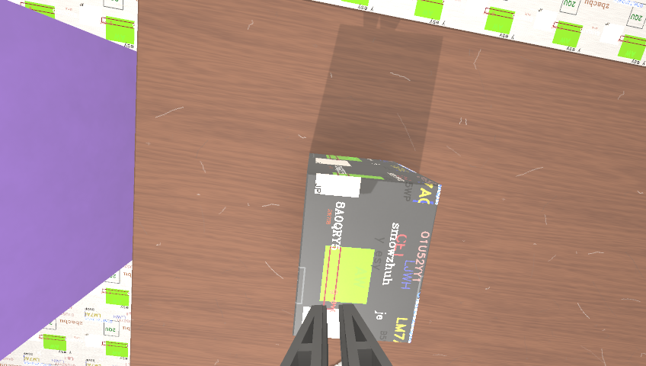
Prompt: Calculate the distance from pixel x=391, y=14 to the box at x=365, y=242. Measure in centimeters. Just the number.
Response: 97.9

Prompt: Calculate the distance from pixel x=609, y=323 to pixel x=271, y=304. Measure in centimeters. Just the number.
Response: 32.6

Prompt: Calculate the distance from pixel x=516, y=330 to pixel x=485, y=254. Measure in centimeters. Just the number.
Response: 9.0

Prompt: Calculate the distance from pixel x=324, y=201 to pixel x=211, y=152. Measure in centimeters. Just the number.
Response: 12.6

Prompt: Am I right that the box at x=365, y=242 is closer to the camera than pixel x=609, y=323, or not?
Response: yes

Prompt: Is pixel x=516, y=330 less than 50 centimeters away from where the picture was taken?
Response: yes

